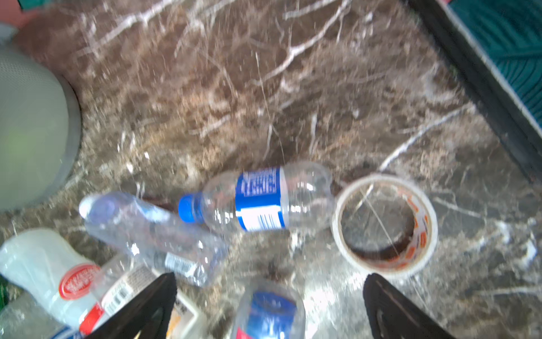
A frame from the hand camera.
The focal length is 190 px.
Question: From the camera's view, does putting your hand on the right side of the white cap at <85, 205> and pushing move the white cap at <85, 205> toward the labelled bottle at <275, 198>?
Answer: No.

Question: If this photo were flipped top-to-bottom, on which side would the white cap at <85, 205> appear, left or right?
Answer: Left.

